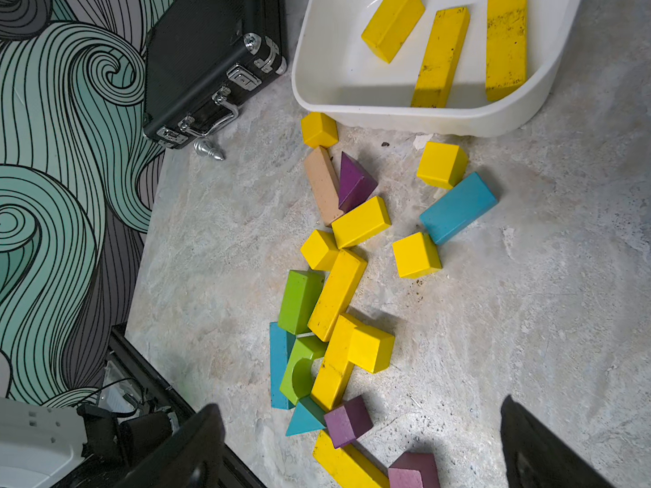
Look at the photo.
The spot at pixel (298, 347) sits 12.6 in from the camera.
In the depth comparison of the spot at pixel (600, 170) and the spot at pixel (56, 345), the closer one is the spot at pixel (600, 170).
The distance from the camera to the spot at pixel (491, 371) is 9.0 in.
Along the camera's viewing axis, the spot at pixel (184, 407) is 18.7 in out.
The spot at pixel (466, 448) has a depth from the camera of 9.2 in.
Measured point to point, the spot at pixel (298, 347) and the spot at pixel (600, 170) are 11.8 in apart.
